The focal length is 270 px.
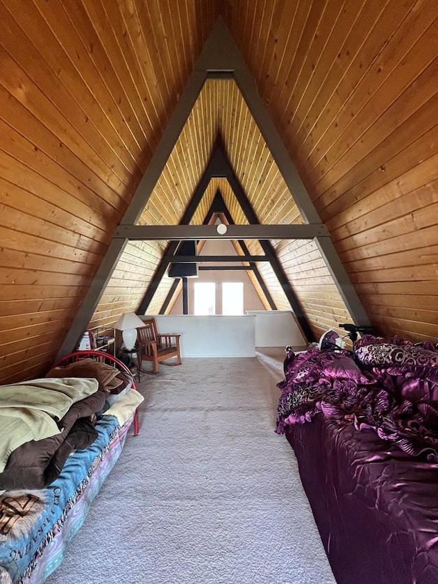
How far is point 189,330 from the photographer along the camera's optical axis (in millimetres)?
5177

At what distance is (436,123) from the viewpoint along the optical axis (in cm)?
127

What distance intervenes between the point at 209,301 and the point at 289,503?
6.88 m

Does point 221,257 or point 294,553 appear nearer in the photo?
point 294,553

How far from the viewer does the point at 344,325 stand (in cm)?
319

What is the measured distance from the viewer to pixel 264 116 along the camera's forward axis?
8.08 ft

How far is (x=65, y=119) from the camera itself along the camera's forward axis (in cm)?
147

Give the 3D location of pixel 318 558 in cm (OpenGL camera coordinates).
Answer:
(48, -130, -131)

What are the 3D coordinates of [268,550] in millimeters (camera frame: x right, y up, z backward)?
(250, -1296, -1347)

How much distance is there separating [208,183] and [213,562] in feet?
14.2

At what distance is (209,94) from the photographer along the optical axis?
2.99m

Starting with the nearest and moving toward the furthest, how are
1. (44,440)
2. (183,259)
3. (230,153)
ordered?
(44,440) → (230,153) → (183,259)

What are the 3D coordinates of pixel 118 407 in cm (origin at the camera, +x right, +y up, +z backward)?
(-74, -86, -199)

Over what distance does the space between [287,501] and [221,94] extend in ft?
12.4

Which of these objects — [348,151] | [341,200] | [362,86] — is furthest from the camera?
[341,200]

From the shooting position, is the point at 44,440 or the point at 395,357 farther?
the point at 395,357

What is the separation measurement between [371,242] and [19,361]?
3207mm

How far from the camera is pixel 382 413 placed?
4.79ft

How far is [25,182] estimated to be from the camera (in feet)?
4.77

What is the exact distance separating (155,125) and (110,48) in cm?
88

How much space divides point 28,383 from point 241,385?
257 centimetres

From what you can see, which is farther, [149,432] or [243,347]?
[243,347]

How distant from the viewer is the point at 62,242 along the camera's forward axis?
2.06 meters
